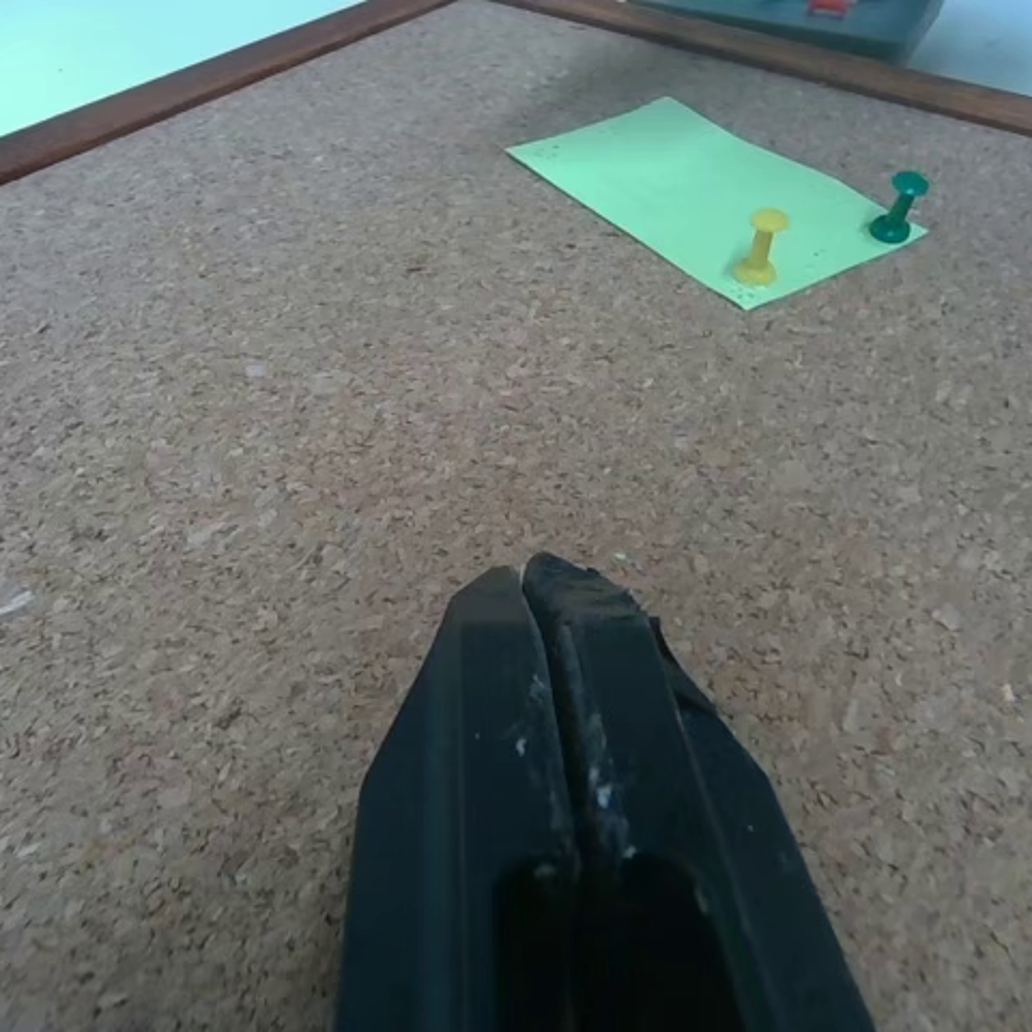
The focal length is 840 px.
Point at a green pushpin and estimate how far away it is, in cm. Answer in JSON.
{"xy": [899, 209], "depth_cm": 16.2}
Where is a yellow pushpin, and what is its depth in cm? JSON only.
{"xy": [760, 241], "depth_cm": 15.1}
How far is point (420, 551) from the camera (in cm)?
11.3
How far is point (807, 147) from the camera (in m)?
0.191
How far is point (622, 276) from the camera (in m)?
0.155
